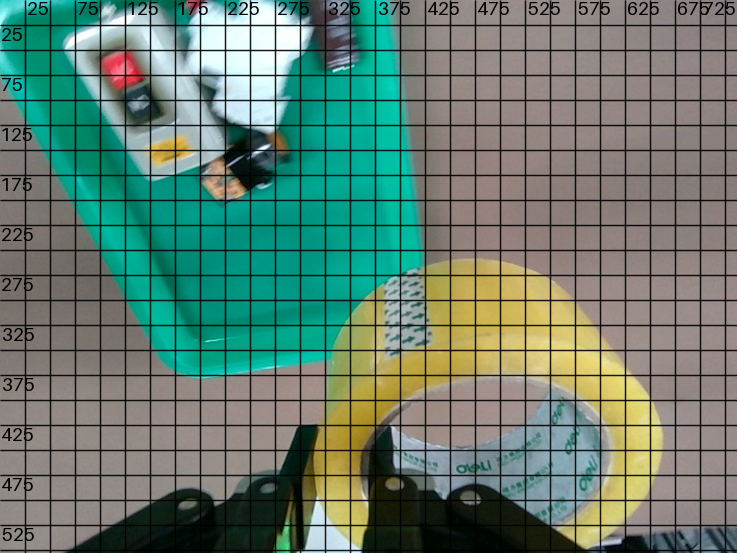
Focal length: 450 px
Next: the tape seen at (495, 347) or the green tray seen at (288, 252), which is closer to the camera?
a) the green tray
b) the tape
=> b)
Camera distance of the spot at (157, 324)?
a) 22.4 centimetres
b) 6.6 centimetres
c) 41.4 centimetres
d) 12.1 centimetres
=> c)
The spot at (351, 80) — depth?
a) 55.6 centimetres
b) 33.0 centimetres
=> b)
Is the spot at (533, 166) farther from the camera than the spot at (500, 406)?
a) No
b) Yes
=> a)
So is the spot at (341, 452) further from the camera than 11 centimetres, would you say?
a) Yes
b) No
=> a)
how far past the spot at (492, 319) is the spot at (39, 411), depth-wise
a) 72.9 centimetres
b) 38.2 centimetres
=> b)
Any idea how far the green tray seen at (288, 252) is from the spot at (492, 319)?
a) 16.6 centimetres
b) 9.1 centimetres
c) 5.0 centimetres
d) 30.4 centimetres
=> d)
